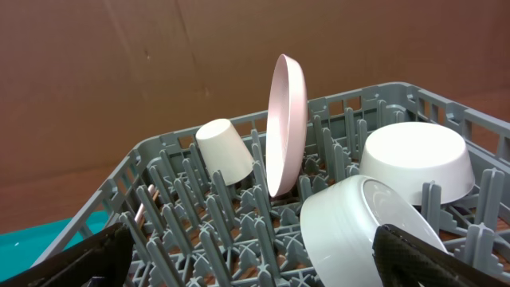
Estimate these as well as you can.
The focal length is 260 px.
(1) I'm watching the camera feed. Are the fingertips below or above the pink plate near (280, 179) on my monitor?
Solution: Below.
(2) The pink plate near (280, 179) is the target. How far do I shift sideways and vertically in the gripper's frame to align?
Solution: 0.029 m right, then 0.081 m down.
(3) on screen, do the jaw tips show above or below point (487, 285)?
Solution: Above.
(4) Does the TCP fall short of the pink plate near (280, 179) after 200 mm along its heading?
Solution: No.
